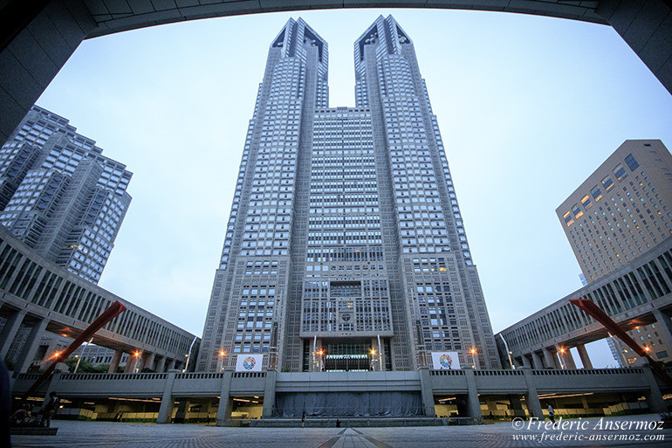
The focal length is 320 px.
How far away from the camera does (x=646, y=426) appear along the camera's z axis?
16828mm

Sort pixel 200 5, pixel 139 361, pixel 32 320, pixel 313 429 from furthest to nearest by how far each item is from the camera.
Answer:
pixel 139 361, pixel 32 320, pixel 313 429, pixel 200 5

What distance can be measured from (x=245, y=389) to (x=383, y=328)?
133 ft

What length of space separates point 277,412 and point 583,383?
39.2 m

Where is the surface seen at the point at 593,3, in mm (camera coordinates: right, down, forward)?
(7530, -6469, 9398)

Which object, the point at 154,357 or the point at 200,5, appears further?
the point at 154,357

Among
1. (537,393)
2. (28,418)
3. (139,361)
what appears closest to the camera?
(28,418)

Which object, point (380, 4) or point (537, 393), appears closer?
point (380, 4)

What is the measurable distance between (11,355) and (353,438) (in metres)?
99.4

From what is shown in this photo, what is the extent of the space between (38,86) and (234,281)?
75432mm

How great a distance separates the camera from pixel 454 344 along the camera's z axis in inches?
2795

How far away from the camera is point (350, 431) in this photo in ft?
72.6

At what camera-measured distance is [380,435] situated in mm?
18250

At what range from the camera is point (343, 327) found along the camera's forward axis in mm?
75875

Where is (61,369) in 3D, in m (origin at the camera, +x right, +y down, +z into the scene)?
(-38.61, 20.50, 45.12)

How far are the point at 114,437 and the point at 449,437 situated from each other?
16.2m

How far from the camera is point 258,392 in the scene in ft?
137

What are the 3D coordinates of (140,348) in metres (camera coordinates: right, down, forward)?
(-42.64, 27.16, 69.81)

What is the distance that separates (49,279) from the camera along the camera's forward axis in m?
50.6

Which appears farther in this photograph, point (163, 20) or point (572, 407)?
point (572, 407)

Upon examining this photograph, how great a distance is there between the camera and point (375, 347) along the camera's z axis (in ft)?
253

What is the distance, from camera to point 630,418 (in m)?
27.5

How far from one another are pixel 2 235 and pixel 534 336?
338 ft
